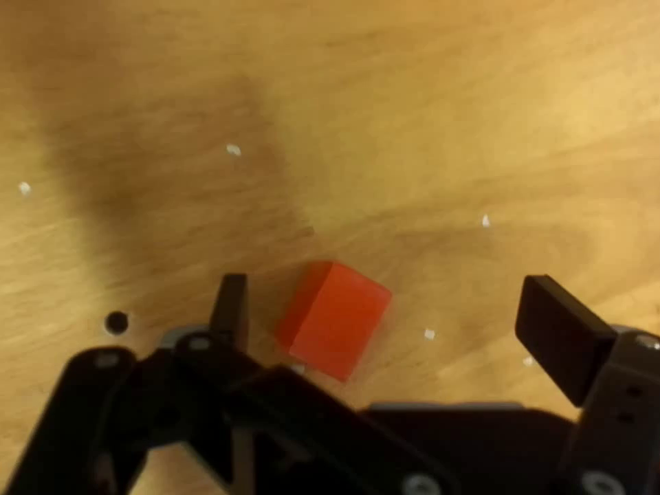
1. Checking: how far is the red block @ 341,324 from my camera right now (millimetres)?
184 mm.
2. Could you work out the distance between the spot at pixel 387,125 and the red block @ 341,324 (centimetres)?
9 cm.
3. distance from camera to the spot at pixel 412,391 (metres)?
0.22 m.
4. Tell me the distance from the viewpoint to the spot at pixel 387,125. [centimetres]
23 cm.
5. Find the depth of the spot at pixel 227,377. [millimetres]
98 mm.
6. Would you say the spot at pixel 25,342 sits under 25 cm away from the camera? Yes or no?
Yes.
